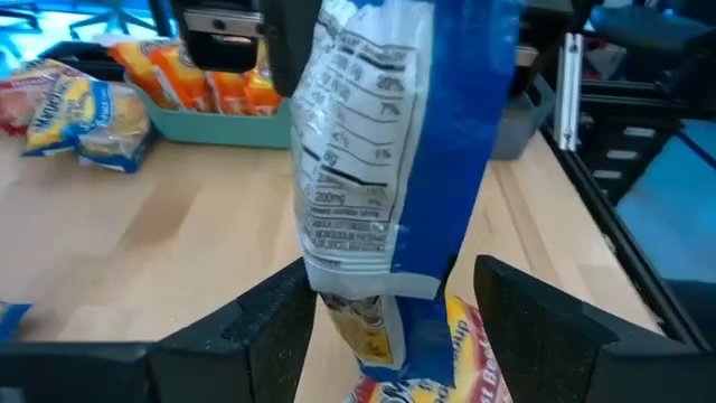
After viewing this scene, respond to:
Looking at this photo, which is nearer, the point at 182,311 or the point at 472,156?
the point at 472,156

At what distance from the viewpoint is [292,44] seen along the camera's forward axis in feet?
0.51

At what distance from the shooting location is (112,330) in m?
0.27

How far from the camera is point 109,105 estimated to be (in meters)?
0.41

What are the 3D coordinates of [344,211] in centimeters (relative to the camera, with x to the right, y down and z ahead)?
(-0.4, 0.1, 8.1)

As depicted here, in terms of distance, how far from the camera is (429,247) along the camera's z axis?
0.08 m

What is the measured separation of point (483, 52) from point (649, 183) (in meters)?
2.24

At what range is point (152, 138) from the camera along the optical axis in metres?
0.43

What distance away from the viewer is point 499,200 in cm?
40.0

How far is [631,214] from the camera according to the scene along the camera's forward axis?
1.61 metres

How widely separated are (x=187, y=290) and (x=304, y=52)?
23.0 centimetres

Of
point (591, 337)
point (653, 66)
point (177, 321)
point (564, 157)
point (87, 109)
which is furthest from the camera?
point (653, 66)

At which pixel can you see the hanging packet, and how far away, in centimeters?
(375,146), 7.3 centimeters

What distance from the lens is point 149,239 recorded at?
329mm

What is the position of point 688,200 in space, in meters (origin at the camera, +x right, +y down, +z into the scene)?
(1.563, -0.020, 1.713)

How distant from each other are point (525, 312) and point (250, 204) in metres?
0.33

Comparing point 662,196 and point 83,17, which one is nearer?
point 662,196

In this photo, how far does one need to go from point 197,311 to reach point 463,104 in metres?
0.28
